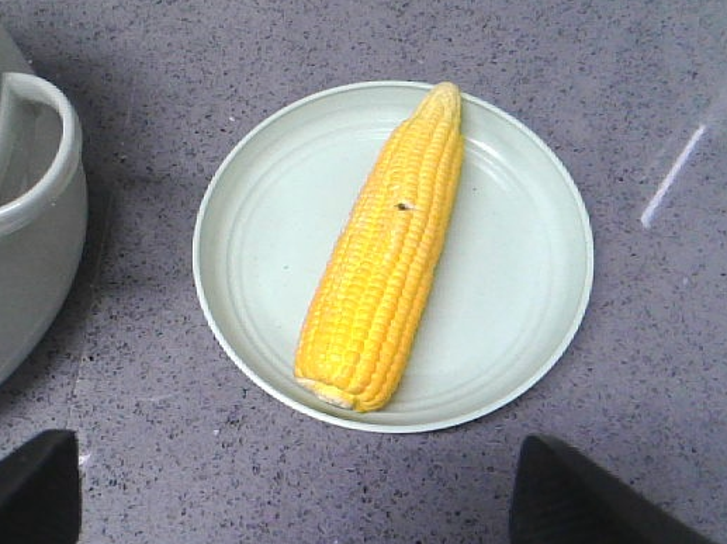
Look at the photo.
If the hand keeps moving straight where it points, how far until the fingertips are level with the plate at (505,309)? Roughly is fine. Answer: approx. 9 in
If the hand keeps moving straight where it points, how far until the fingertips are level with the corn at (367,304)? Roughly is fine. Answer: approx. 7 in
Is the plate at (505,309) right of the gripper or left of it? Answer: right
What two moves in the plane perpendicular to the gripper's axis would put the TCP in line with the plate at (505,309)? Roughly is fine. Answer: right by 4 in, down by 2 in
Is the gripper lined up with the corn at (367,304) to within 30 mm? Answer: no
